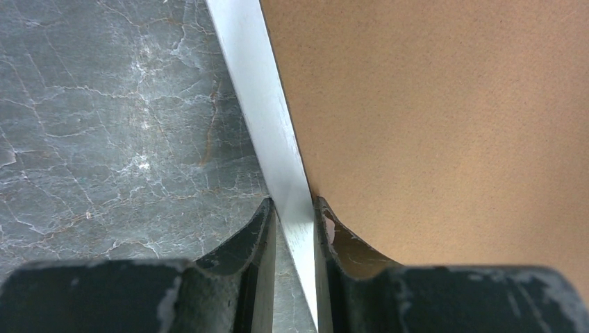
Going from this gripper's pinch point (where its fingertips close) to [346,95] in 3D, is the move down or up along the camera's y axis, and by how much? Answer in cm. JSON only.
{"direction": "up", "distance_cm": 5.3}

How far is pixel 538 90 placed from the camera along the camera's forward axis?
0.162m

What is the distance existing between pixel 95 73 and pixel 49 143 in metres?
0.037

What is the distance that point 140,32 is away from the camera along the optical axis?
0.122 meters

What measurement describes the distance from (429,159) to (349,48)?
0.075 metres

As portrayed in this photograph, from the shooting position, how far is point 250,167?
15.6cm

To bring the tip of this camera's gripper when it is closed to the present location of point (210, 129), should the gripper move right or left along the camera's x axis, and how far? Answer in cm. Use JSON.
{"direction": "left", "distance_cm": 4.1}

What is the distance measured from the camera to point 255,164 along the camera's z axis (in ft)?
0.514

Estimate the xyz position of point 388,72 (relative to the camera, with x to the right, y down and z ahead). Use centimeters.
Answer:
(4.2, -4.5, 14.1)

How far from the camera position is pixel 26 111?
0.122m

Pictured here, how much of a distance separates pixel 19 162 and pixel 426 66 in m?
0.188

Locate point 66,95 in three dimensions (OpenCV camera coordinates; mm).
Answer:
(-97, -30, 123)

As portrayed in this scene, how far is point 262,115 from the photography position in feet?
0.407

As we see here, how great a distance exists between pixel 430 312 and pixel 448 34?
0.145 m

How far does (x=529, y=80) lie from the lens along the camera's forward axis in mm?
158

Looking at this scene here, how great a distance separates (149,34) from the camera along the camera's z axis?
123mm

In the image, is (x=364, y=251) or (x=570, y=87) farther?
(x=570, y=87)

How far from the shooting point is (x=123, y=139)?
135mm

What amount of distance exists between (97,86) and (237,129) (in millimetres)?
61

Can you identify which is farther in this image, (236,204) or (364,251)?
(236,204)

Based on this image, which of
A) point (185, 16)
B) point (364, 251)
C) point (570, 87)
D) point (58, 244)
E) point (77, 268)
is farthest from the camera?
point (570, 87)

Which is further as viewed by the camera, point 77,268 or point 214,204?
point 214,204

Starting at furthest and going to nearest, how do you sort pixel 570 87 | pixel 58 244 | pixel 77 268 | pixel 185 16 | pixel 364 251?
pixel 570 87
pixel 58 244
pixel 185 16
pixel 364 251
pixel 77 268

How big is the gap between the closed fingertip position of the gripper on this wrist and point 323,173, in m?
0.022

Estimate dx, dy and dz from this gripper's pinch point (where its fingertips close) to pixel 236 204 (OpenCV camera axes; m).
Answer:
(-0.032, 0.001, 0.013)

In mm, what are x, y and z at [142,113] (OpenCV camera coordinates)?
(-70, -24, 133)

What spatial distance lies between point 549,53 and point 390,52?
0.090 meters
